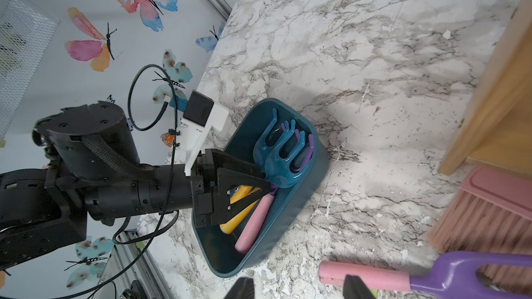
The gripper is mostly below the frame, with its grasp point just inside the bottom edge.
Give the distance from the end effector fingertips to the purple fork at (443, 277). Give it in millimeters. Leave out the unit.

176

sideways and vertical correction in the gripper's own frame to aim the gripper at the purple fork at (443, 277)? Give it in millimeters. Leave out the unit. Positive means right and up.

[140, -80]

